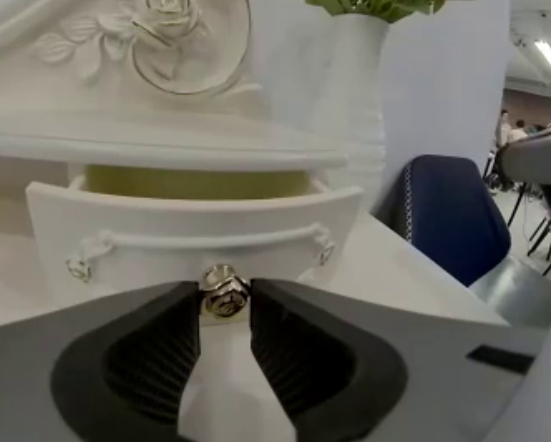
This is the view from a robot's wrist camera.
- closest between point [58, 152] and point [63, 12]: point [58, 152]
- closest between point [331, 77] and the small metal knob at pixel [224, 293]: the small metal knob at pixel [224, 293]
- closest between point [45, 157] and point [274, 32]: point [45, 157]
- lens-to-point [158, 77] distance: 19 centimeters
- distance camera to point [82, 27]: 14 centimeters
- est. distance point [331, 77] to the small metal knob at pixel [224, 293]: 21 centimeters
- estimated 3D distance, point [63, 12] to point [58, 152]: 17 centimeters
